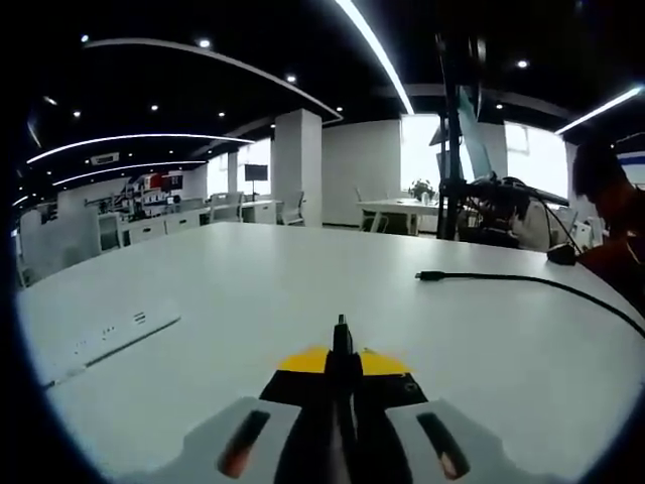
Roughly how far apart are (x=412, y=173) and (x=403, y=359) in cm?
464.7

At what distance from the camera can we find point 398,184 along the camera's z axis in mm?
4372

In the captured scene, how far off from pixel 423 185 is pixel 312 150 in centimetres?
249.9

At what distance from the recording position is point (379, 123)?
4204 mm

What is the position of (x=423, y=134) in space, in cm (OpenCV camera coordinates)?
(180.0, -241.9, 383.2)

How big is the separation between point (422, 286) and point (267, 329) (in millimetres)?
164

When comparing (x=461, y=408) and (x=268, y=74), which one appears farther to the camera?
(x=268, y=74)

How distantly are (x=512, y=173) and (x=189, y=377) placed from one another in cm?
494.9

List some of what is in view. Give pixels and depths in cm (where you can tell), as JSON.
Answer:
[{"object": "white desk", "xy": [302, 292], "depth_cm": 21.2}, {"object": "black charging cable", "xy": [524, 279]}]

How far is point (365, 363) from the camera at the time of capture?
0.091 metres

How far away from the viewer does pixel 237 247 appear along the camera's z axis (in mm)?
393

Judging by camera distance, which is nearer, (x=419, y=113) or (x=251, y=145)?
(x=419, y=113)

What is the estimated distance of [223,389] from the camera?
0.087m

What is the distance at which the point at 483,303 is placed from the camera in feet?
0.569

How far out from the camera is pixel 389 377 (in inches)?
3.15

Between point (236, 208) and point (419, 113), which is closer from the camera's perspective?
point (236, 208)

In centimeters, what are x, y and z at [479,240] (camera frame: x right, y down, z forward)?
(107.4, -5.6, 138.4)

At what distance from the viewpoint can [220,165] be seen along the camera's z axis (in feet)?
18.025
